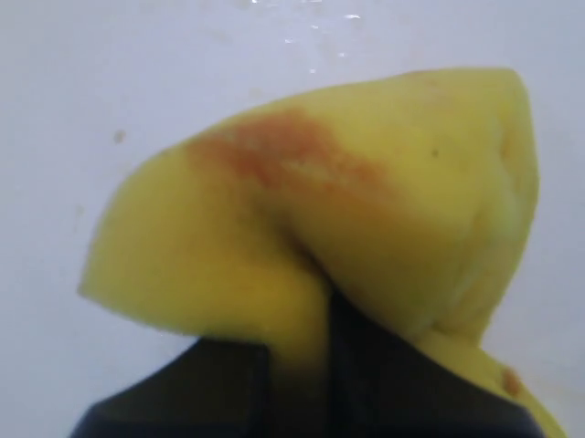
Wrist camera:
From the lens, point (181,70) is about 146 mm away.
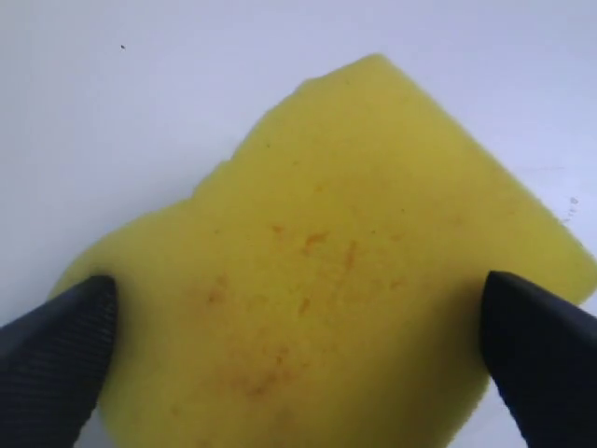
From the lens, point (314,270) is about 127 mm away.
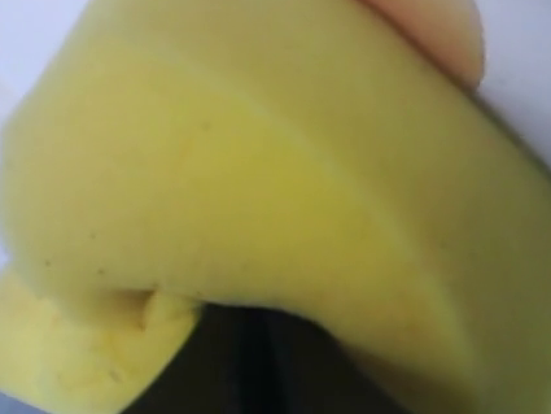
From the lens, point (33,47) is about 207 mm away.
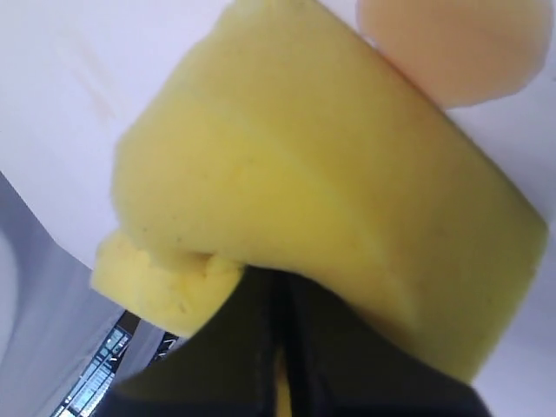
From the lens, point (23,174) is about 523 mm away.
